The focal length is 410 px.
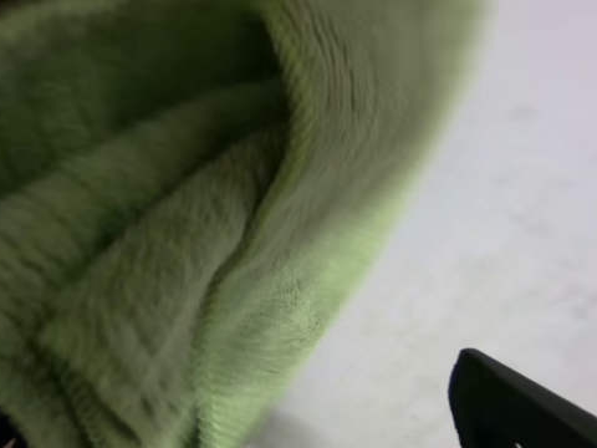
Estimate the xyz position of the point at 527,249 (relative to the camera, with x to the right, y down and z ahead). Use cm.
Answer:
(15.1, 1.7, 27.9)

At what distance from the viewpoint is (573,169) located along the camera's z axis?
0.808ft

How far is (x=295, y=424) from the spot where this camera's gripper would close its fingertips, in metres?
0.539

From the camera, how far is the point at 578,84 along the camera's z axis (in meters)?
0.229

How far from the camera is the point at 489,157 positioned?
0.271 meters

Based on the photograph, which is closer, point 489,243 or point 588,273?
point 588,273

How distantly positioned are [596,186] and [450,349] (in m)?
0.171

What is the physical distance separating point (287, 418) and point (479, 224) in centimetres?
42.2

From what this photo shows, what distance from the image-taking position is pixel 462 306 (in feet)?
1.072

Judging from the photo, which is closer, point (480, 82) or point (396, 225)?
point (480, 82)

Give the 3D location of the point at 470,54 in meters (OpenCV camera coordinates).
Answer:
(0.101, -0.100, 0.247)

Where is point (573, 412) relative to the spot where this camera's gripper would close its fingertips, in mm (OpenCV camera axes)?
(53, -4, -27)

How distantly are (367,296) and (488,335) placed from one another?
0.337 ft

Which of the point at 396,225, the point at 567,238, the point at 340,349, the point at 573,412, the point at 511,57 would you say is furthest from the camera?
the point at 340,349

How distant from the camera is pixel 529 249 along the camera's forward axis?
0.915 feet

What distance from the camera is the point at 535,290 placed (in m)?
0.287

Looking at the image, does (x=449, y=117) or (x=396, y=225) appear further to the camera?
(x=396, y=225)

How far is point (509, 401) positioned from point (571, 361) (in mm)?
268

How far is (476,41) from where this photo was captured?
0.243m

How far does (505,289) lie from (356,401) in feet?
0.768

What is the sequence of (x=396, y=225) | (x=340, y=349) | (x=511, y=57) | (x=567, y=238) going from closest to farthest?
(x=511, y=57), (x=567, y=238), (x=396, y=225), (x=340, y=349)

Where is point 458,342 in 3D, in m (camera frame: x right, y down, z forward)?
(0.130, 0.097, 0.342)

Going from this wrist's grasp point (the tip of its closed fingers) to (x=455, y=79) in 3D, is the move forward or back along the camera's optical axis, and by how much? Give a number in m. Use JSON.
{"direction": "forward", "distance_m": 0.160}

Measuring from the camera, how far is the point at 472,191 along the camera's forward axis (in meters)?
0.286

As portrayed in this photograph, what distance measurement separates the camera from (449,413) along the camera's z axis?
0.378m

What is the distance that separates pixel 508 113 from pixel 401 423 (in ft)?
1.055

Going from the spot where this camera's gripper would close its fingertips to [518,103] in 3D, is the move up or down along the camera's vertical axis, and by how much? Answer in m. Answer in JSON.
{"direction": "up", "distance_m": 0.105}
